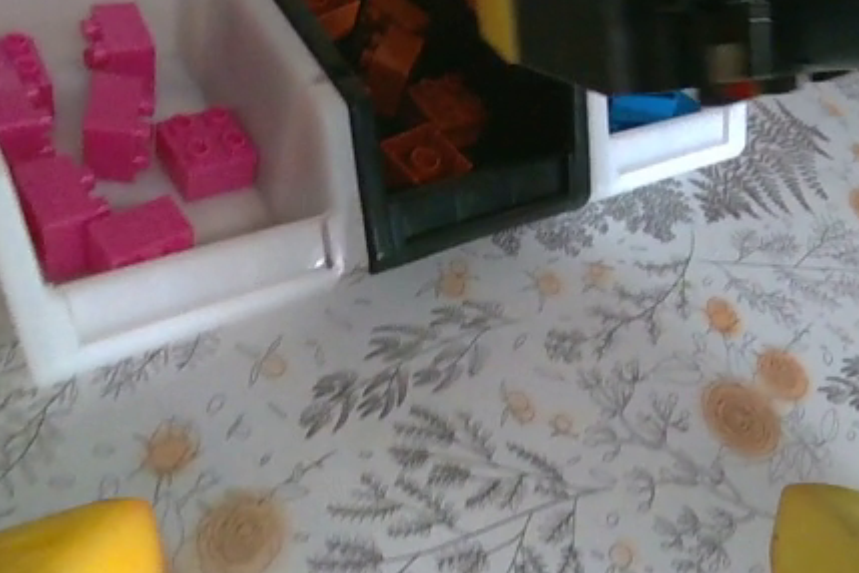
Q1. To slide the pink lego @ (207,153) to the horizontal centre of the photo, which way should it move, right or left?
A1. right

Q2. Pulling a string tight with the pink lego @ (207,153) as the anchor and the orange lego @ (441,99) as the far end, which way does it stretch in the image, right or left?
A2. right

